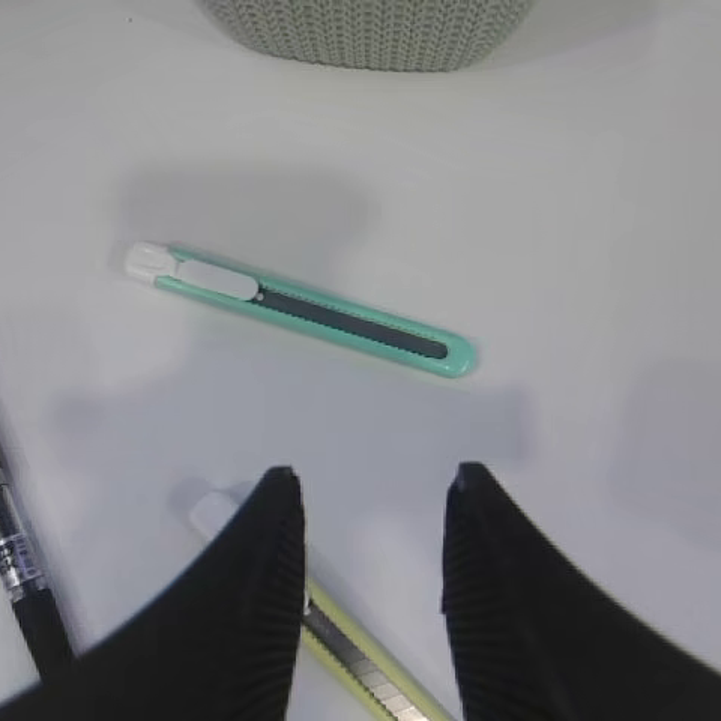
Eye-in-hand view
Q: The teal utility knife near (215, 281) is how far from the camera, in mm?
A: About 261 mm from the camera.
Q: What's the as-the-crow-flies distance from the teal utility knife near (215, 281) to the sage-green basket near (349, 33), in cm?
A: They're about 10.2 cm apart.
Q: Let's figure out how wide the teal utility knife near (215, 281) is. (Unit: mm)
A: I'd say 15 mm.
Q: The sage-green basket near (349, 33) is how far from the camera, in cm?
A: It's roughly 26.9 cm from the lens.
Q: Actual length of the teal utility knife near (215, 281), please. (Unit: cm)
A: Looks like 12.9 cm.
